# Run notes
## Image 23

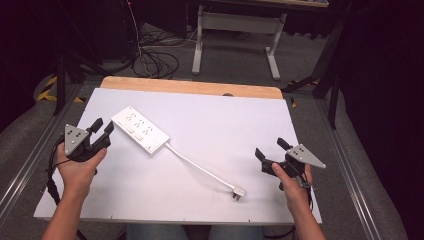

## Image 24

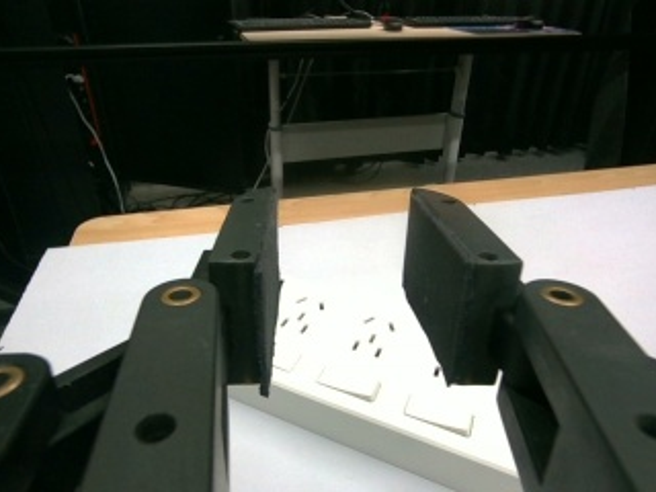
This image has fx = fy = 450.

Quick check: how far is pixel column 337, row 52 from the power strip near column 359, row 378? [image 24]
101.1cm

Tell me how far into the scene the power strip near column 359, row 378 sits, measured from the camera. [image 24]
22.3cm

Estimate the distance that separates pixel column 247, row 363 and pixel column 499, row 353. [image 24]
4.8cm

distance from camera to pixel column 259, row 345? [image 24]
8.5cm

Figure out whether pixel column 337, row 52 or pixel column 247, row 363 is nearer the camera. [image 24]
Pixel column 247, row 363

